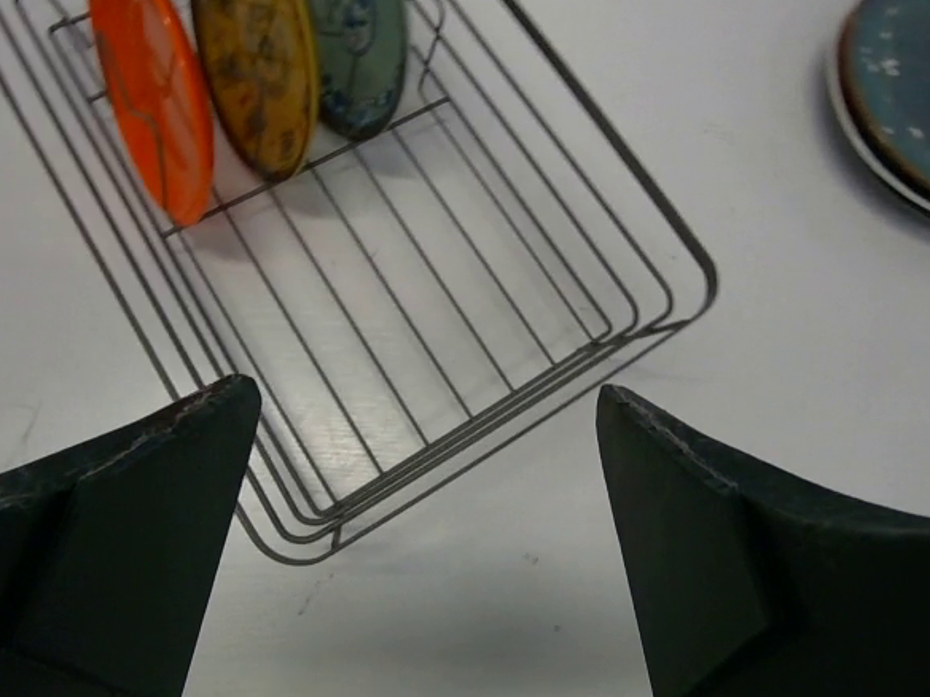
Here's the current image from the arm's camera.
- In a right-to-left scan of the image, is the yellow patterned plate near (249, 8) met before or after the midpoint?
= after
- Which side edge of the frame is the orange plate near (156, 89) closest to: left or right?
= left
